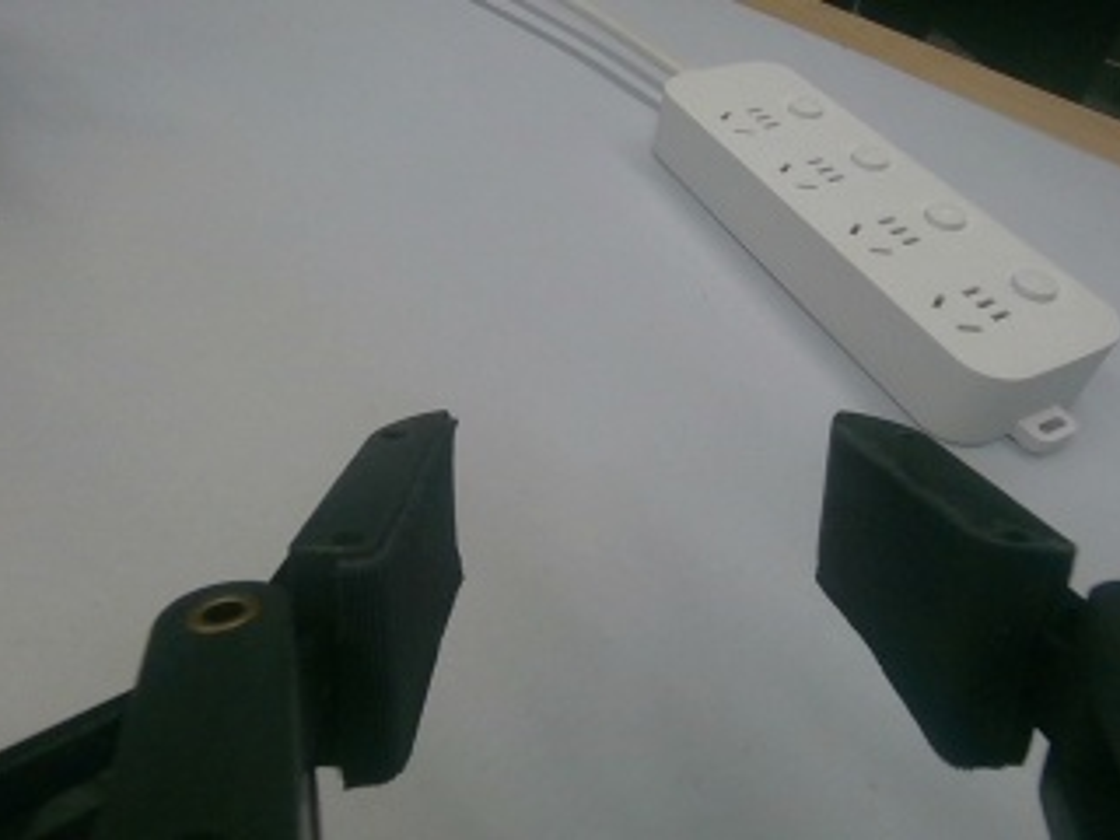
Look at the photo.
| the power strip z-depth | 23.7 centimetres |
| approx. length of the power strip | 19.3 centimetres |
